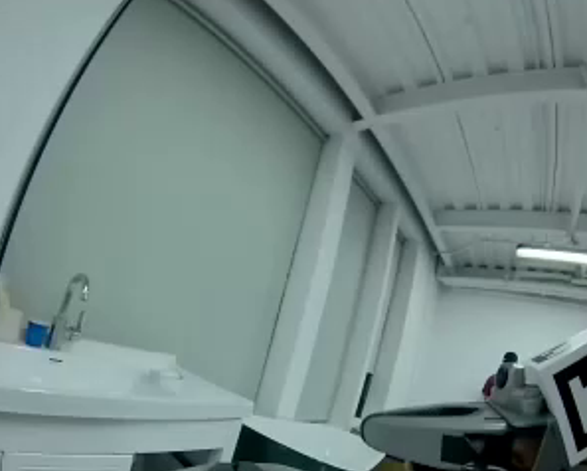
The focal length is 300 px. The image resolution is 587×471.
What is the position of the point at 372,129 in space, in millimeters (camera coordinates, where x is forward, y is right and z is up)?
(2264, 583, 783)

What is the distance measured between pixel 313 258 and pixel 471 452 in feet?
5.707

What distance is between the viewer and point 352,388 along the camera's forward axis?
2.341m

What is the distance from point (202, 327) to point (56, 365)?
0.827 metres

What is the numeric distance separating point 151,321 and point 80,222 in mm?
505

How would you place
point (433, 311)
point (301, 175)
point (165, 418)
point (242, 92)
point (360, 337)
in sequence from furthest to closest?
point (433, 311) > point (360, 337) > point (301, 175) > point (242, 92) > point (165, 418)

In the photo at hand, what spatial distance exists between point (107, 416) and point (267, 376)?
4.450 feet

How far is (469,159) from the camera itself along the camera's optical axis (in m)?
2.534

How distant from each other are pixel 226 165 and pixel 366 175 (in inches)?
56.86

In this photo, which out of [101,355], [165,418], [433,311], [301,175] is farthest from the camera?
[433,311]

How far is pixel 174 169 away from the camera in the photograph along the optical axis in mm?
1301

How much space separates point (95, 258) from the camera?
981 millimetres

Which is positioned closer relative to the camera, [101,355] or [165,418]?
[165,418]

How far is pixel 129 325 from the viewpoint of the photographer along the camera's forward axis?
1.051 m

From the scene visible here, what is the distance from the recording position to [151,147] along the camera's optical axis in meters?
1.214

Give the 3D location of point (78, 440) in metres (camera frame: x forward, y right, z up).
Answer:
(0.385, -0.413, -0.380)

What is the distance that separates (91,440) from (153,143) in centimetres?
117.1

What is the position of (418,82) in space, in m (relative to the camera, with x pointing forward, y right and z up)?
(2.034, 0.857, 1.064)

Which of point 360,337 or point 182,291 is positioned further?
point 360,337

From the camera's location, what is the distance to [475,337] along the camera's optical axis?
3.742 meters

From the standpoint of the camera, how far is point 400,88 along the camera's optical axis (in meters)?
2.114

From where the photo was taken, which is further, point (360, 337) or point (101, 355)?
point (360, 337)

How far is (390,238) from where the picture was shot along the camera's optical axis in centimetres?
276.0
